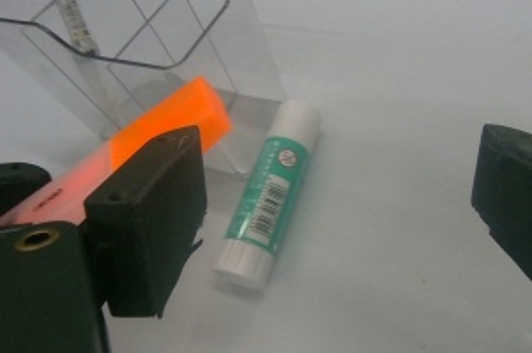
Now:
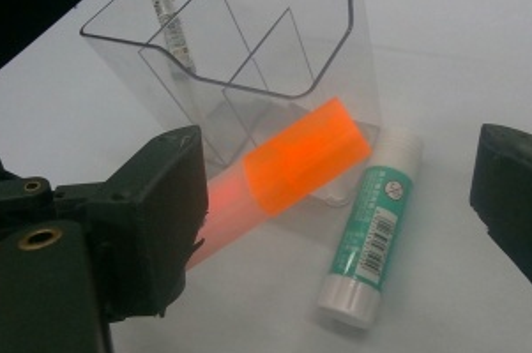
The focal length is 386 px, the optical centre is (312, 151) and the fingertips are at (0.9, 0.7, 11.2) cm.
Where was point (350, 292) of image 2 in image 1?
[240, 253]
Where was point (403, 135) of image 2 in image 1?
[300, 107]
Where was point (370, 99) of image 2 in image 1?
[265, 74]
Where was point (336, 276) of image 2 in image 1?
[229, 240]
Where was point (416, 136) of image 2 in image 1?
[313, 109]
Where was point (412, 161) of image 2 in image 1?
[308, 131]
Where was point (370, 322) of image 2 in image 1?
[261, 282]
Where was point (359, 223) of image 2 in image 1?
[253, 190]
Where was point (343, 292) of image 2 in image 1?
[234, 254]
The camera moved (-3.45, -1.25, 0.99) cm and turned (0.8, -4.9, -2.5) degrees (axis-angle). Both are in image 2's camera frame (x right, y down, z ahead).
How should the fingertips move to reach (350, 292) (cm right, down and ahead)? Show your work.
Match in image 1: (240, 253)
Lens distortion: small
Without the rotation = (240, 253) rotated by (-0.8, 4.9, 2.5) degrees = (269, 255)
Shift in x = 269 - 350 = -81 px
Pixels from centre = 269 - 312 = -43 px
Depth = (focal length × move right - pixels from centre × move ahead) / shift = (386 × (-3.45) - (-43) × 0.99) / (-81) = (-1331.7 - (-42.57)) / (-81) = -1289.13 / (-81) = 15.9 cm
Right of the camera = (x - centre x) × depth / focal length = (350 - 312) × 15.9 / 386 = 1.6 cm
Down from the camera = (y - centre y) × depth / focal length = (292 - 151) × 15.9 / 386 = 5.8 cm
Offset = (right, down, depth) - fingertips = (1.6, 5.8, 15.9) - (0.9, 0.7, 11.2) = (0.7, 5.1, 4.7) cm
If I closed now, would that point be between the fingertips? no
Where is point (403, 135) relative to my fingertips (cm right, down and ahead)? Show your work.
Match in image 1: (300, 107)
Lens distortion: small
Without the rotation = (300, 107) rotated by (-0.8, 4.9, 2.5) degrees = (335, 113)
Shift in x = 335 - 403 = -68 px
Pixels from centre = 335 - 312 = 23 px
Depth = (focal length × move right - pixels from centre × move ahead) / shift = (386 × (-3.45) - 23 × 0.99) / (-68) = (-1331.7 - 22.77) / (-68) = -1354.47 / (-68) = 19.9 cm
Right of the camera = (x - centre x) × depth / focal length = (403 - 312) × 19.9 / 386 = 4.7 cm
Down from the camera = (y - centre y) × depth / focal length = (135 - 151) × 19.9 / 386 = -0.8 cm
Offset = (right, down, depth) - fingertips = (4.7, -0.8, 19.9) - (0.9, 0.7, 11.2) = (3.8, -1.5, 8.7) cm
If I closed now, would that point be between the fingertips? no
